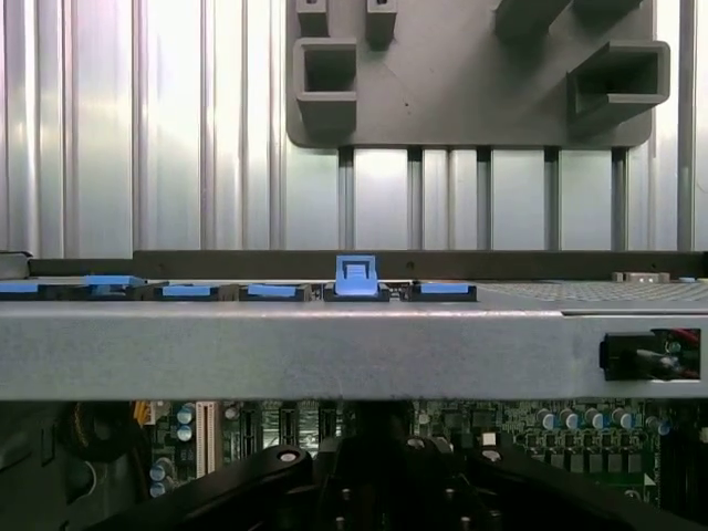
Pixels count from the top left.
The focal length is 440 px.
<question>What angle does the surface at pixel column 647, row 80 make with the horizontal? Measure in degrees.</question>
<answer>79</answer>
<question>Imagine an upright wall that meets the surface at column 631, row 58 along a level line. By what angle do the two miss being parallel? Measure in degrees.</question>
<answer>15</answer>
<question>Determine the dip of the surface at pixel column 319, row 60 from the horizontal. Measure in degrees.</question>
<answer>68</answer>
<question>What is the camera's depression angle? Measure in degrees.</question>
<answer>88</answer>
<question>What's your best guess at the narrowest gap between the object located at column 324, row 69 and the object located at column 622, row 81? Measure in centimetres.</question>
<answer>11.6</answer>
